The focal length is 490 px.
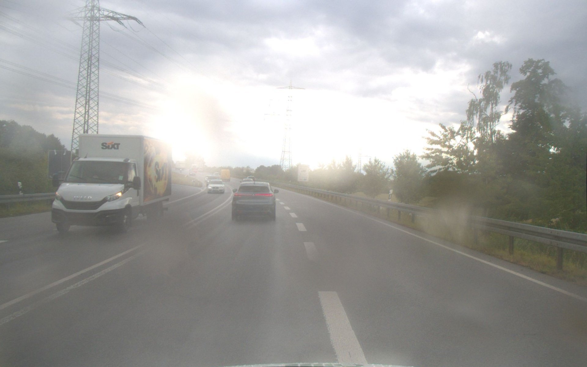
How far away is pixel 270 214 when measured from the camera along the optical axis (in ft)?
60.6

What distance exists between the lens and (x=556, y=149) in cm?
2039

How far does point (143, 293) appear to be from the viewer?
22.1 ft

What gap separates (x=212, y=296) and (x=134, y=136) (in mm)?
12010

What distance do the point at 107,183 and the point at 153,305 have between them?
10.1 m

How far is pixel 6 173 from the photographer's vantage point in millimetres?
27113

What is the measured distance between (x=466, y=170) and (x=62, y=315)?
26018 millimetres

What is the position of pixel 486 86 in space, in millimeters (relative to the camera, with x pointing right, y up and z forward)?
(21530, 10295, 56576)

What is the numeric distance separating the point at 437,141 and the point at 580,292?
2324 centimetres

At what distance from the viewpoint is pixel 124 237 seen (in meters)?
13.4

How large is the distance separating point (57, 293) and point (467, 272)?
6.45 meters

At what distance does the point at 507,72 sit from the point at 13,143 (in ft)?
165

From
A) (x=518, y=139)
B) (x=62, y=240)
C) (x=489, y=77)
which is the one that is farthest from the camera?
(x=489, y=77)

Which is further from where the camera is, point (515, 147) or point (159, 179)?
point (515, 147)

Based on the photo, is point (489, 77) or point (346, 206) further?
point (489, 77)

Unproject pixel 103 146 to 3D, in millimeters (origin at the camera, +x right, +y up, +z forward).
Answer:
(-6856, 1141, 17344)

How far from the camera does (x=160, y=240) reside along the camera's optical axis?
12896mm

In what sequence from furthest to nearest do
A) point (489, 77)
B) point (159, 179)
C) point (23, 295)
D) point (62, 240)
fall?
1. point (489, 77)
2. point (159, 179)
3. point (62, 240)
4. point (23, 295)

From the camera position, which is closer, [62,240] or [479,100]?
[62,240]

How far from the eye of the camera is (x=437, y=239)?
1381 cm

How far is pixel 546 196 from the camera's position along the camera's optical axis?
1949 centimetres

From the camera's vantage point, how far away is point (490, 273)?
8.58 metres

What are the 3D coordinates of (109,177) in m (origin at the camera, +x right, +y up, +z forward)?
(-6.15, 0.10, 16.09)
